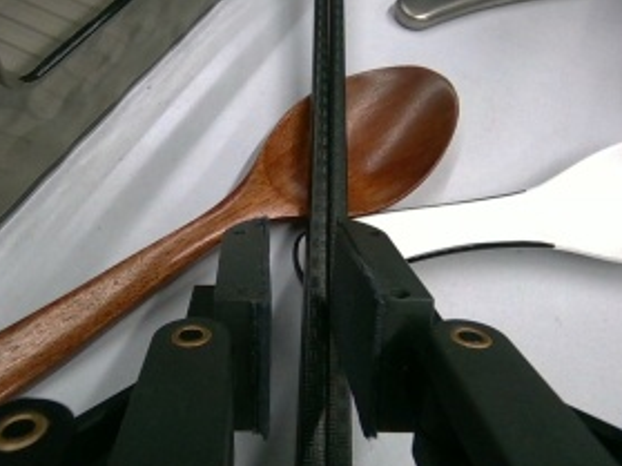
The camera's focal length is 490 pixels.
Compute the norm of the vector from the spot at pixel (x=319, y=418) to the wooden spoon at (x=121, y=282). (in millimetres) 56
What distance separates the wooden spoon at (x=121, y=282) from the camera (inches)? 4.4
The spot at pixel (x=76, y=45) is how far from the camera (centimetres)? 11.7
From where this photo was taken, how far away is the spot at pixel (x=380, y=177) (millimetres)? 136
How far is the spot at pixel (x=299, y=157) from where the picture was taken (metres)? 0.133
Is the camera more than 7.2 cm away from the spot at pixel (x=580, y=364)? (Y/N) Y.
